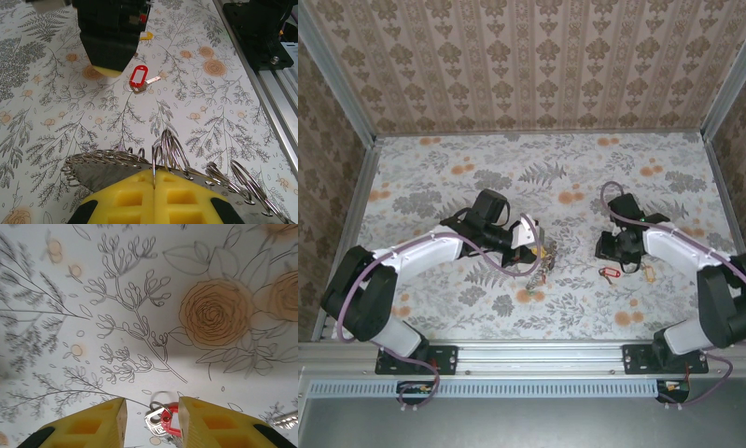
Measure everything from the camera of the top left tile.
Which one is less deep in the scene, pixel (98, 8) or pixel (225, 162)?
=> pixel (98, 8)
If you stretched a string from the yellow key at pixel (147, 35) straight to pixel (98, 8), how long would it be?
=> ~206 millimeters
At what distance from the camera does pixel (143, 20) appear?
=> ~177 millimeters
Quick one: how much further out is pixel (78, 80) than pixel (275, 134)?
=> ~45 millimeters
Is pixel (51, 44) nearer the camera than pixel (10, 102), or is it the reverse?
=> pixel (10, 102)
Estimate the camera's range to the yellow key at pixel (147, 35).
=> ~351 millimeters
